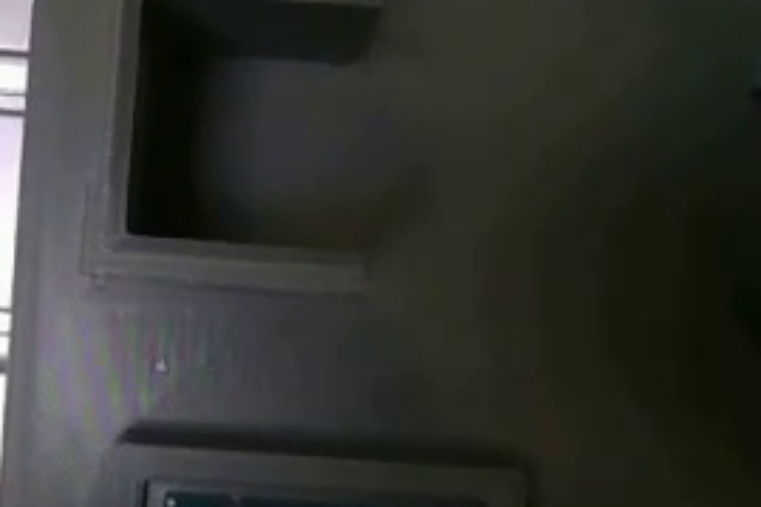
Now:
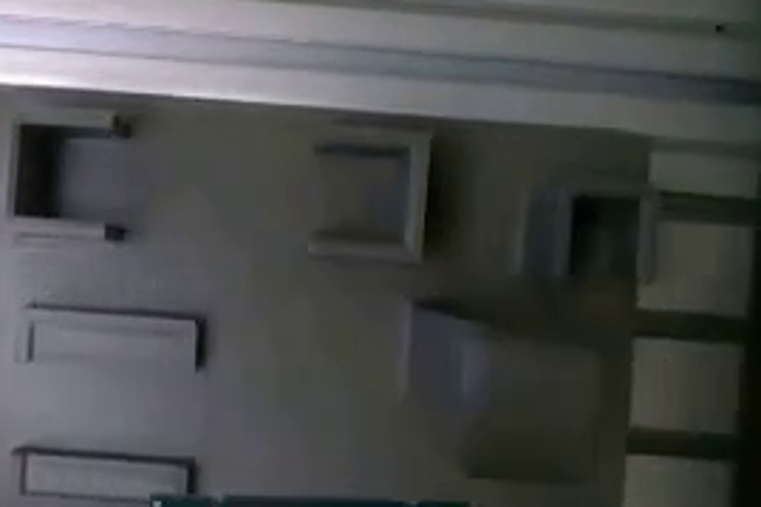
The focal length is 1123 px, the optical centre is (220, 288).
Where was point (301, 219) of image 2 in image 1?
[729, 237]
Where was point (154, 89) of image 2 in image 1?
out of view
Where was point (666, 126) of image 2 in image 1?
out of view
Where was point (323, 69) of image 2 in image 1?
out of view
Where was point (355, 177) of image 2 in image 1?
out of view
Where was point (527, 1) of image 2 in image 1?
out of view
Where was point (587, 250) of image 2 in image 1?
out of view
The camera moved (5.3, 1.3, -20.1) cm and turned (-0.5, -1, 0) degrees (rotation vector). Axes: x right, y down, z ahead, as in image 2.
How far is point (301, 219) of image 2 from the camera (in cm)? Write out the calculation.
Same point in image 1: (729, 237)
Lens distortion: small
Without the rotation = (729, 237) rotated by (0.5, 1, 0) degrees = (753, 227)
Disparity in x = 753 - 301 = 452 px
Pixels from centre = 753 - 220 = 533 px
Depth = (focal length * move right - pixels from centre * move ahead) / disparity = (1123 * 5.3 - 533 * (-20.1)) / 452 = (5951.9 - (-10713.3)) / 452 = 16665.2 / 452 = 36.9 cm
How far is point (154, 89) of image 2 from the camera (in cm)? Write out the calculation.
Same point in image 1: out of view, so can't triangulate
Depth by eye ~ 37.2 cm
